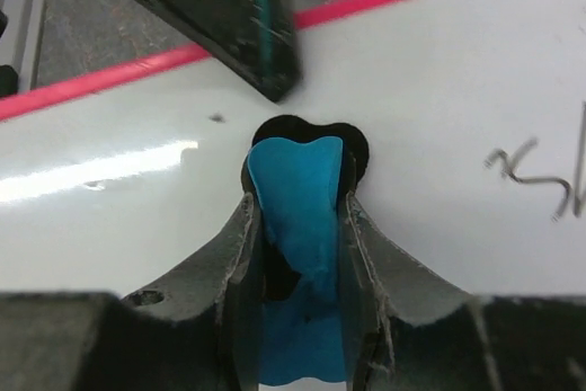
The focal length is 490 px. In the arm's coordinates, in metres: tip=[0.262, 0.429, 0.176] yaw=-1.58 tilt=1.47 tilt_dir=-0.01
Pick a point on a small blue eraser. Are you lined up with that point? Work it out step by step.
Small blue eraser: pixel (298, 205)
Where the gripper would land if it went straight down: (303, 205)
Error right in the picture ≈ 0.000 m
Error up in the picture ≈ -0.008 m
Picture right, in the arm's axes = (cos(yaw), sin(yaw)) = (cos(-1.58), sin(-1.58)) = (-0.009, -1.000)
Picture up, in the arm's axes = (-sin(yaw), cos(yaw)) = (1.000, -0.009)
Move = error right * picture right + error up * picture up = 0.000 * (-0.009, -1.000) + (-0.008) * (1.000, -0.009) = (-0.008, 0.000) m
New position = tip + move = (0.262, 0.429) + (-0.008, 0.000) = (0.254, 0.429) m
Length of the move = sqrt((-0.008)^2 + 0.000^2) = 0.008 m
Lined up (within 0.02 m)? 0.008 < 0.02, so yes
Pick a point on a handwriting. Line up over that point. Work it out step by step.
Handwriting: pixel (566, 166)
Where the gripper would land if it went straight down: (303, 205)
Error right in the picture ≈ 0.091 m
Error up in the picture ≈ 0.020 m
Picture right, in the arm's axes = (cos(yaw), sin(yaw)) = (cos(-1.58), sin(-1.58)) = (-0.009, -1.000)
Picture up, in the arm's axes = (-sin(yaw), cos(yaw)) = (1.000, -0.009)
Move = error right * picture right + error up * picture up = 0.091 * (-0.009, -1.000) + 0.020 * (1.000, -0.009) = (0.019, -0.091) m
New position = tip + move = (0.262, 0.429) + (0.019, -0.091) = (0.281, 0.338) m
Length of the move = sqrt(0.019^2 + (-0.091)^2) = 0.093 m
Lined up before the move (within 0.02 m)? 0.093 >= 0.02, so no
